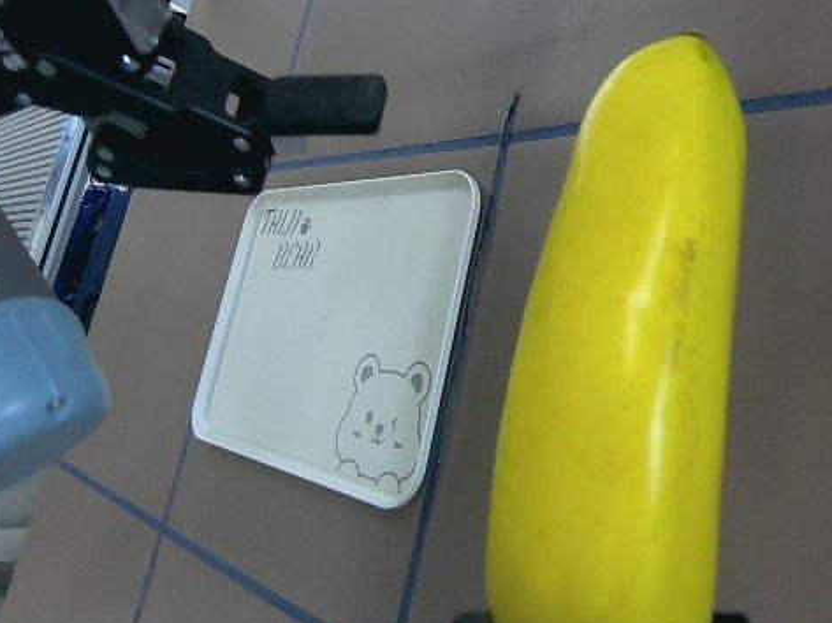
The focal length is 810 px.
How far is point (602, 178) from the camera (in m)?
0.148
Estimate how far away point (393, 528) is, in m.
0.606
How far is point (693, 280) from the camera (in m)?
0.136
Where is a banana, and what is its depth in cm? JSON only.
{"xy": [604, 514], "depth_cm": 12.1}
